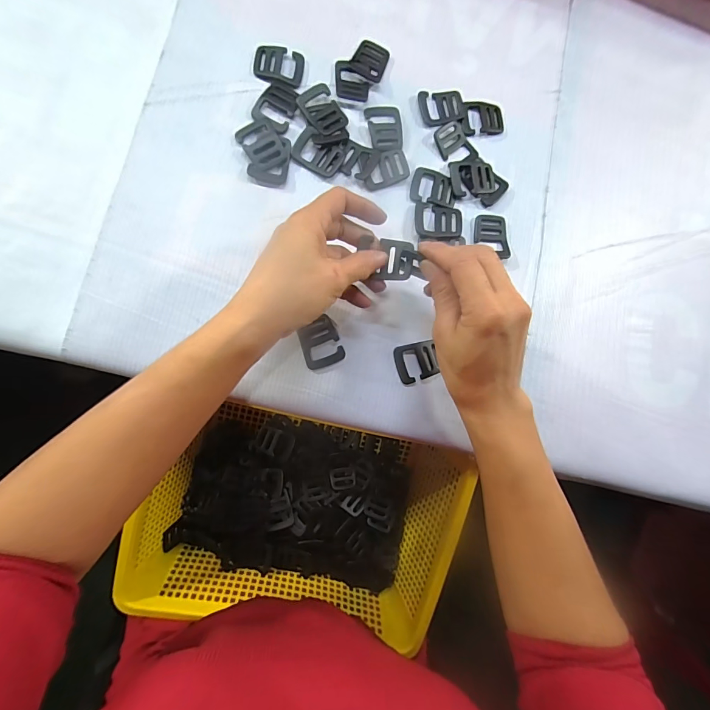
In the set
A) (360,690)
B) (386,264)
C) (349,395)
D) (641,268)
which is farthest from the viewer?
(641,268)

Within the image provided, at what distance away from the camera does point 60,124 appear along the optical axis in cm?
30.1

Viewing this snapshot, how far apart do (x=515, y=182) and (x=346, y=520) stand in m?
0.396

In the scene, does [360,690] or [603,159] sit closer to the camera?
[360,690]

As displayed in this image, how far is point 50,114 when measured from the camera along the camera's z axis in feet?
0.988

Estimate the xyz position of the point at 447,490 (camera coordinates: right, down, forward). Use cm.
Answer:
(9.6, 14.0, 38.7)

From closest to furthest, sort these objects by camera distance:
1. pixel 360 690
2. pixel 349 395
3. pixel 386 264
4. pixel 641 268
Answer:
pixel 360 690
pixel 386 264
pixel 349 395
pixel 641 268

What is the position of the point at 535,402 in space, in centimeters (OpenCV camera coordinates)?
(16.5, 4.3, 34.3)

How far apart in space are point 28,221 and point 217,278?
0.147 meters

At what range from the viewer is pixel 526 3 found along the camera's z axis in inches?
14.94

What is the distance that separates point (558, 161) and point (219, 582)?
1.799 feet

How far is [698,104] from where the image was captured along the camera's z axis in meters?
0.393

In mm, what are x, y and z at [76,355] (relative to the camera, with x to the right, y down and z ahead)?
(-212, 1, 286)

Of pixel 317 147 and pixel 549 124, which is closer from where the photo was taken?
pixel 317 147

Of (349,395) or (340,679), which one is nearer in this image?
(340,679)

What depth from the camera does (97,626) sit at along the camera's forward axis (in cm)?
41.3

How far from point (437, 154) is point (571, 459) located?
30.6 cm

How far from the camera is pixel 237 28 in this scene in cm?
33.1

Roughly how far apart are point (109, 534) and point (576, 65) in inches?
22.86

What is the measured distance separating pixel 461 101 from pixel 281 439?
1.282 ft

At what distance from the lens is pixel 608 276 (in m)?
0.368

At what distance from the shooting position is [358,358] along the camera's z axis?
0.321 m

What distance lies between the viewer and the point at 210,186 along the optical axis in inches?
12.45
